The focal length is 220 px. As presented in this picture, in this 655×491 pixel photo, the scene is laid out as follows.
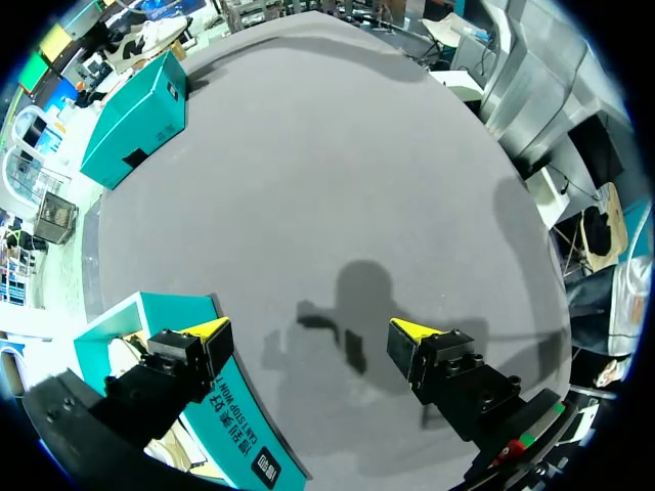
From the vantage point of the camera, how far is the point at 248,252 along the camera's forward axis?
0.991 ft

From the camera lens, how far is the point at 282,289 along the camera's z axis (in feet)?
0.936

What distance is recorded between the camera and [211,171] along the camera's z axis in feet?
1.128

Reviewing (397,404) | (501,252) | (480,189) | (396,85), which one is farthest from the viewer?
(396,85)

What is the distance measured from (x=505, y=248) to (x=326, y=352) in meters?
0.328

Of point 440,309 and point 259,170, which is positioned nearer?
point 440,309

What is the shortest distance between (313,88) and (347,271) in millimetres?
379

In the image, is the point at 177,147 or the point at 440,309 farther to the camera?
the point at 177,147

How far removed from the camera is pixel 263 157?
13.30 inches

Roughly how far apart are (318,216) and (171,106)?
17.12 inches

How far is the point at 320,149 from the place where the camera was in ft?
1.083

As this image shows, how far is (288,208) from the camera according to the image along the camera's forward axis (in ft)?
1.022

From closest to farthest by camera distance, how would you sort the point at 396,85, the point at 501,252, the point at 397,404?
1. the point at 397,404
2. the point at 501,252
3. the point at 396,85

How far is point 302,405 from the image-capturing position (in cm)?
24.5

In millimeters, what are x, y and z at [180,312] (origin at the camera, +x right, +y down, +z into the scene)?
(-166, 80, 209)

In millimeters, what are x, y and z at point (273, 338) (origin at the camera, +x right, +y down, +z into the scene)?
(-64, 127, 272)

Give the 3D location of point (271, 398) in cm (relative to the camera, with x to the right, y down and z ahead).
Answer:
(-7.1, 22.2, 25.0)

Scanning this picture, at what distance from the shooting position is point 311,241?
29.7 centimetres

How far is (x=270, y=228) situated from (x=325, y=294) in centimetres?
12.1

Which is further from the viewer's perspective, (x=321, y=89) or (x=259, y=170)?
(x=321, y=89)

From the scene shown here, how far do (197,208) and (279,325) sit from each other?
0.241 metres

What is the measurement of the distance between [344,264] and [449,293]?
0.520ft

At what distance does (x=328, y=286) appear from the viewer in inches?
11.07
